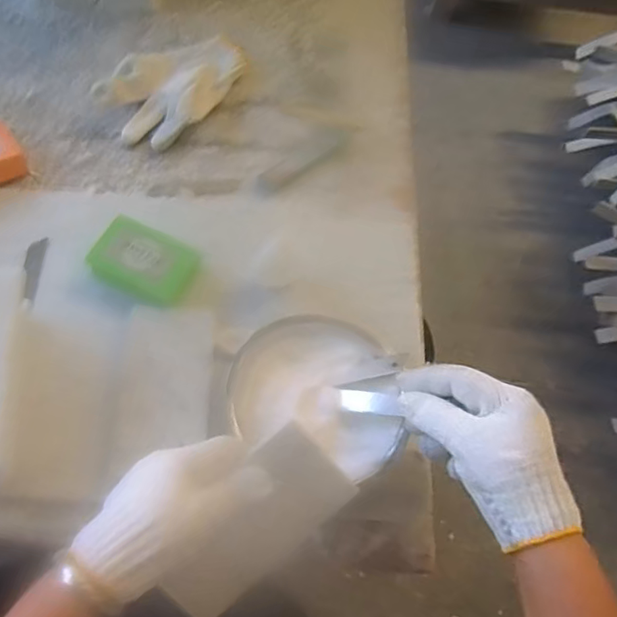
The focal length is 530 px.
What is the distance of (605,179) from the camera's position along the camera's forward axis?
59.73 inches

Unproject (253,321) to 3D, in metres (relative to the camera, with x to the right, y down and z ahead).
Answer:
(-0.054, 0.013, 0.493)

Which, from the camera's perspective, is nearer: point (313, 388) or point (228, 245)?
point (313, 388)

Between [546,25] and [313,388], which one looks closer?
[313,388]

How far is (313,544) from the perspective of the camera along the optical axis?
434 millimetres

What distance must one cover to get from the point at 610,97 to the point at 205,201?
1.43m

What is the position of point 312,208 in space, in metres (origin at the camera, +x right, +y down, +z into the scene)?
(0.002, -0.108, 0.580)

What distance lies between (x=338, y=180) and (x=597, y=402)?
119.0cm

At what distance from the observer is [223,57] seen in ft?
2.05

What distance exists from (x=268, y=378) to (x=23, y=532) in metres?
0.24

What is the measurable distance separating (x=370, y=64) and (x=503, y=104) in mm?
1254

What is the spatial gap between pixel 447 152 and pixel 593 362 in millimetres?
770

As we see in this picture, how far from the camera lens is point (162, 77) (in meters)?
0.61

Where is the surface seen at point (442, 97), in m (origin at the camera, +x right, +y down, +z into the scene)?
(0.426, -0.687, 1.810)

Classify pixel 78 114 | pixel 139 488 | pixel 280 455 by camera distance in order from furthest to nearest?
pixel 78 114
pixel 280 455
pixel 139 488

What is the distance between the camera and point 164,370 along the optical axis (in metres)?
0.46

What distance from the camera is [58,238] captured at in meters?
0.51

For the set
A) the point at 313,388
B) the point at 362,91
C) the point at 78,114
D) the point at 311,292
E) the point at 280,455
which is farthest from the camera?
the point at 362,91

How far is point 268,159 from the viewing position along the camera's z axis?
1.985 ft

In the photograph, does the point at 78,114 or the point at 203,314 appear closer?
the point at 203,314

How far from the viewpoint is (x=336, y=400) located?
453 millimetres

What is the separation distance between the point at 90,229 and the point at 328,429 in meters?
0.31

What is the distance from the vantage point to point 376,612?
1203 mm
